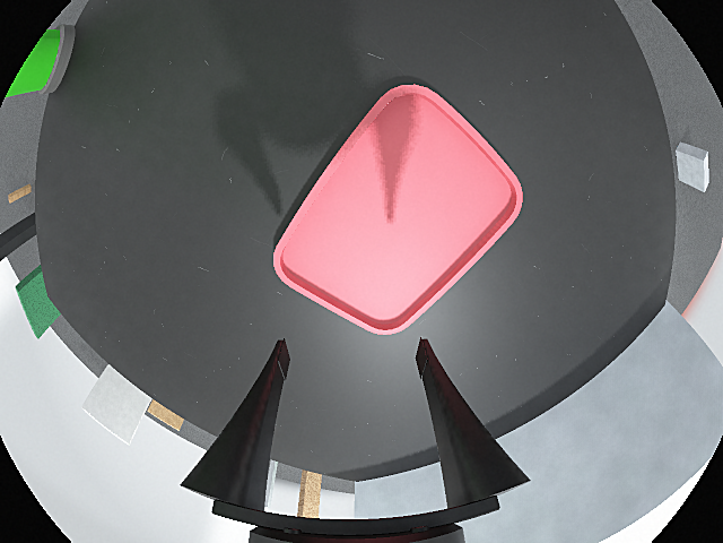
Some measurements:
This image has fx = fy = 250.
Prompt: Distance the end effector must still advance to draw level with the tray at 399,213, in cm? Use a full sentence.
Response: The tray at 399,213 lies ahead of the gripper tips, along the gripper axis, by 7.0 centimeters.

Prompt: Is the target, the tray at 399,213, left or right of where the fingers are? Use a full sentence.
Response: Relative to the end effector, the tray at 399,213 falls on the right.

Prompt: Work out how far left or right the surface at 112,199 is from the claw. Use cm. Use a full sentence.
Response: The off-center distance of the surface at 112,199 from the gripper centerline is 23.2 centimeters to the left.

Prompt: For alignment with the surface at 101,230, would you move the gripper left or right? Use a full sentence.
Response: Horizontally, the surface at 101,230 is offset from the gripper to the left.

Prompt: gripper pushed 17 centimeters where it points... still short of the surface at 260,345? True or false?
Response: False

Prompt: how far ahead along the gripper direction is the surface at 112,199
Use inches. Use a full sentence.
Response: The gripper's remaining advance to be level with the surface at 112,199 is 3.2 inches.

